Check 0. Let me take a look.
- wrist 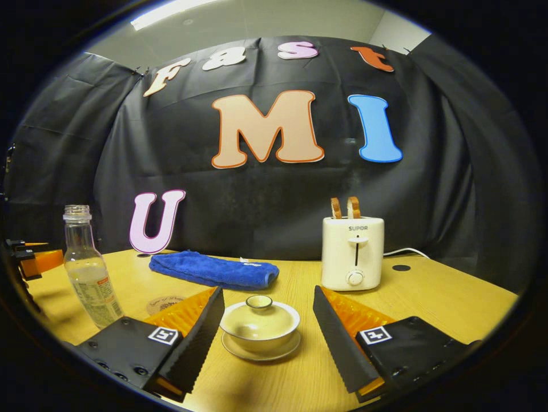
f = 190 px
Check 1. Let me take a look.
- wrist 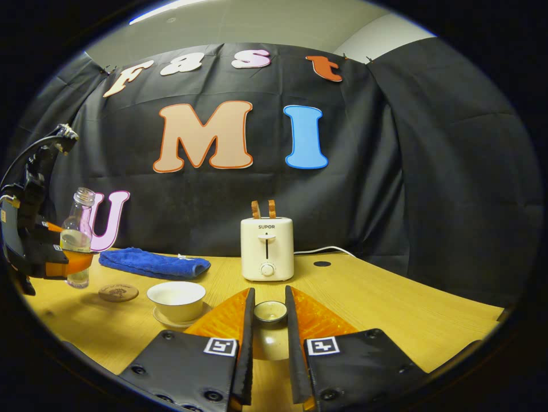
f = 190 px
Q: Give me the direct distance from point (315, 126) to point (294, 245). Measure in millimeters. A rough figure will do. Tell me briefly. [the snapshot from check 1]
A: Just about 595 mm.
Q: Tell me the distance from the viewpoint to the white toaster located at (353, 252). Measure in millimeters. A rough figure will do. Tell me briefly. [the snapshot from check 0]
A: Somewhere near 349 mm.
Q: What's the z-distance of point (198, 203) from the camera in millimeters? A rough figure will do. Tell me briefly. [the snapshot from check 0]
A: The depth is 682 mm.
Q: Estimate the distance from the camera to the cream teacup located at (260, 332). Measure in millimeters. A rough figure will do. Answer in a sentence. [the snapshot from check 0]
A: The camera is 142 mm from the cream teacup located at (260, 332).
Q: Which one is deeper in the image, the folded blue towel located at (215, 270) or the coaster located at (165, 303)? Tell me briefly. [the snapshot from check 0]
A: The folded blue towel is more distant.
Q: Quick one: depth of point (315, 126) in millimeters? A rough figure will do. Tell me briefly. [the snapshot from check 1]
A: I'd say 722 mm.
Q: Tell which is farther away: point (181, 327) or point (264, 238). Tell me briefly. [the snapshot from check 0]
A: That's point (264, 238).
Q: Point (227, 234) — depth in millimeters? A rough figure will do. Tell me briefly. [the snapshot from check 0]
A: 681 mm from the camera.
